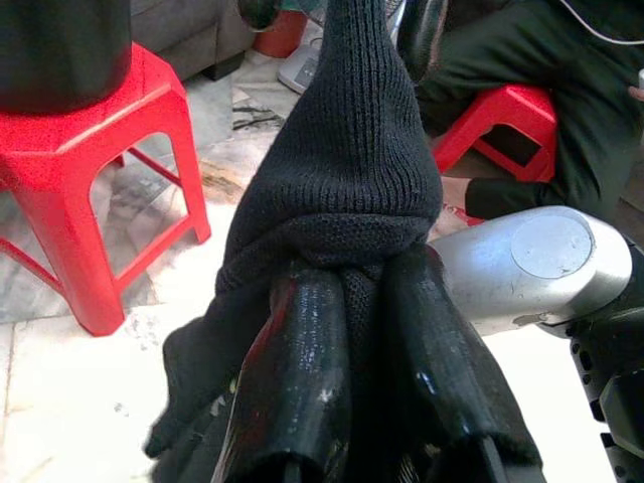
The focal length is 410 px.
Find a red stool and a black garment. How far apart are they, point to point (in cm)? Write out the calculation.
Red stool: at (521, 108), depth ≈ 88.8 cm
Black garment: at (530, 42), depth ≈ 83.1 cm
Offset across the image ≈ 11.6 cm
Depth offset = 88.8 - 83.1 = 5.7 cm
Total distance = √(offset across the image² + depth offset²) = √(11.6² + 5.7²) = 12.9 cm
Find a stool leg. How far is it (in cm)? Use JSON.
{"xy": [61, 218], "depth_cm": 53.4}
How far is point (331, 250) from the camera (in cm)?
7.8
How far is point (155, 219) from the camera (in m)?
0.914
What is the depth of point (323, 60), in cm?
8.3
